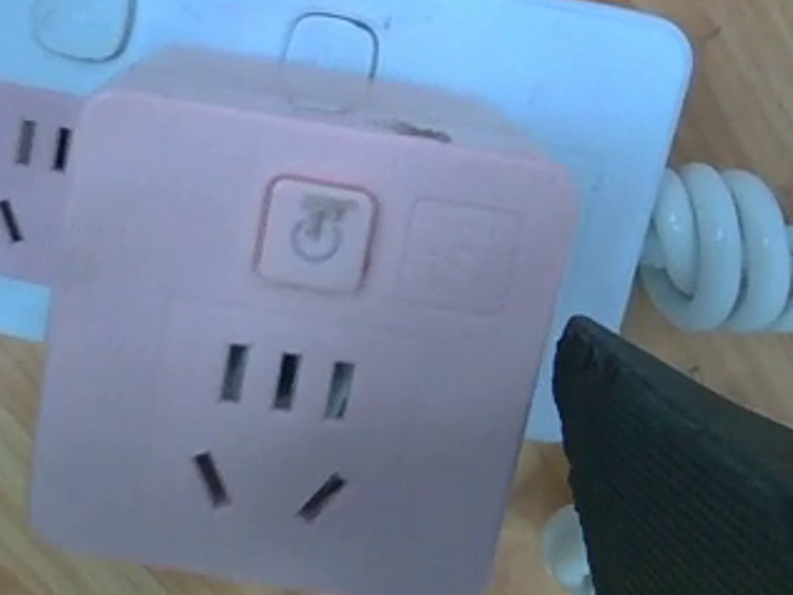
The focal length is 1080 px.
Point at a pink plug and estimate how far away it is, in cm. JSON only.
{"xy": [312, 254], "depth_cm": 12.7}
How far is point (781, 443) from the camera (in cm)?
9.8
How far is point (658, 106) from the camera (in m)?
0.182
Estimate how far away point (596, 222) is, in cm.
18.5
